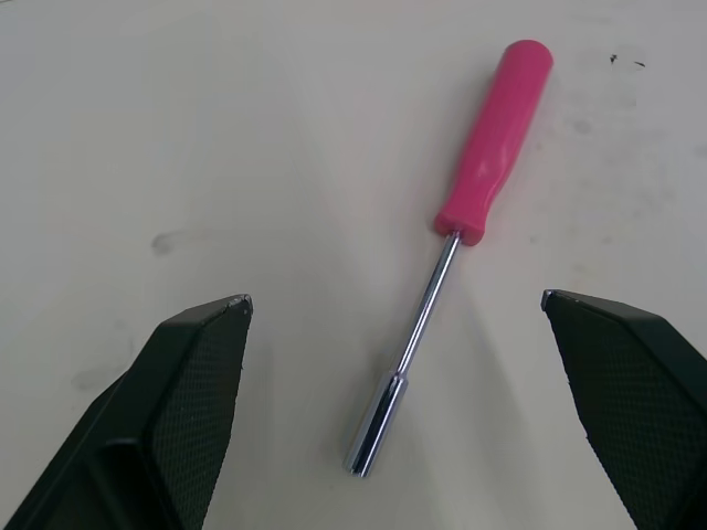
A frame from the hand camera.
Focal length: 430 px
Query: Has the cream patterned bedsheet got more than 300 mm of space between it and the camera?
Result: I can't spot any cream patterned bedsheet.
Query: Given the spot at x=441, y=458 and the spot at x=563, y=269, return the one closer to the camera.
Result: The spot at x=441, y=458.
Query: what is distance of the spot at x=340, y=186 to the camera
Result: 169 mm.
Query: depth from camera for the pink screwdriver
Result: 154 mm.
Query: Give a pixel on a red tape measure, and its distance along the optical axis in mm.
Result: I don't see the red tape measure anywhere in the frame.
